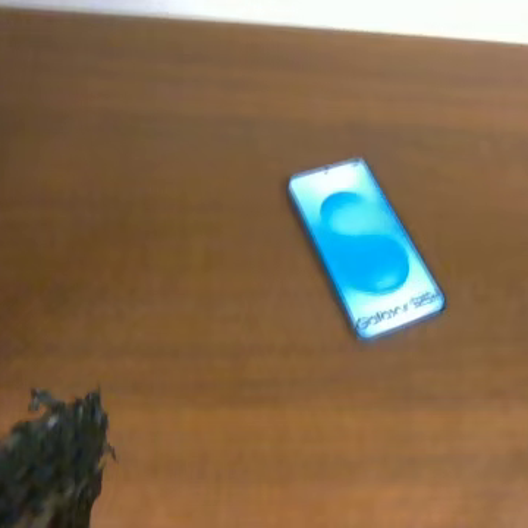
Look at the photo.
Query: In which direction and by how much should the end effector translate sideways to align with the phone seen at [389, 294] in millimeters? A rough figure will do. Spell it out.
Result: right by forty-two millimetres
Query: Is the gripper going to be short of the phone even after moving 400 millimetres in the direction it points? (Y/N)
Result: N
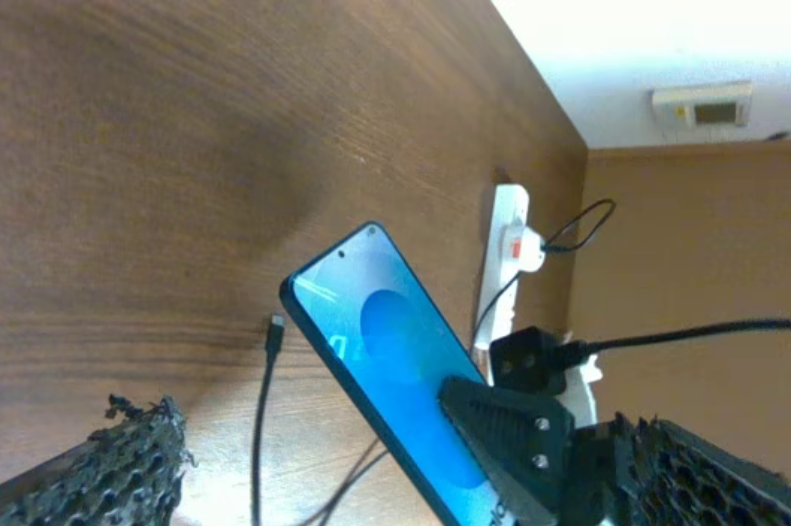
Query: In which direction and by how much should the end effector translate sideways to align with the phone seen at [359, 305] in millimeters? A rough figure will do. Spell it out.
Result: left by twenty-five millimetres
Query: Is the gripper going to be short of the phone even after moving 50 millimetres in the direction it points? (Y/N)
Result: Y
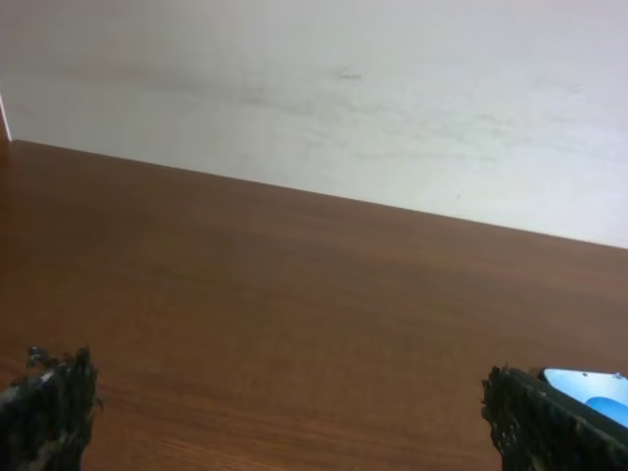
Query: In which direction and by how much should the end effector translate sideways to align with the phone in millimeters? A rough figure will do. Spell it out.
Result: right by two hundred fifty millimetres
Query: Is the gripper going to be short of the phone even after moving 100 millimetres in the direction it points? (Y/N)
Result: Y
